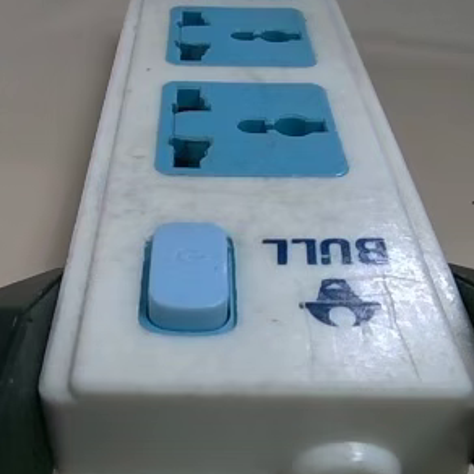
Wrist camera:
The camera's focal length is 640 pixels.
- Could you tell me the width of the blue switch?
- 0.5 in
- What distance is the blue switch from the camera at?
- 3.3 in
